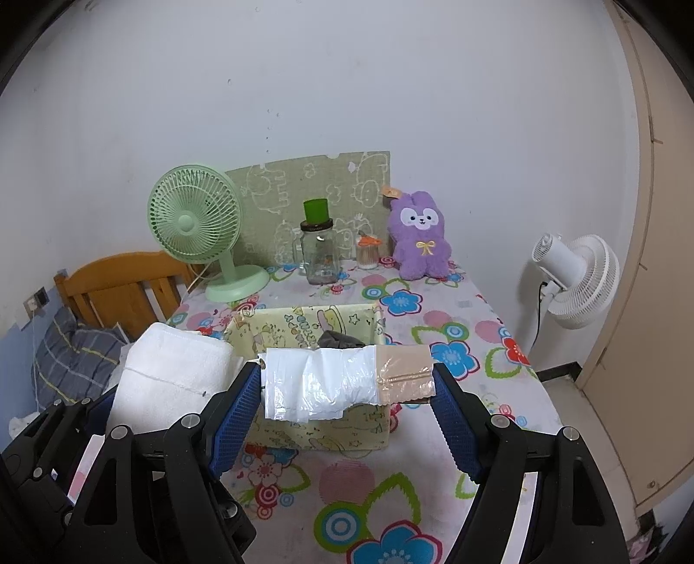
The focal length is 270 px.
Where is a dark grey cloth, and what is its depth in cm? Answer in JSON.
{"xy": [331, 339], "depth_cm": 31.6}
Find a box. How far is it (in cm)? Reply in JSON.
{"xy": [365, 425], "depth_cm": 22.6}
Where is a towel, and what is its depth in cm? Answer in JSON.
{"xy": [174, 371], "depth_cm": 11.3}
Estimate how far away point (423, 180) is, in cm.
61.7
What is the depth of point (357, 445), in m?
0.25
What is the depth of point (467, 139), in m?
0.55
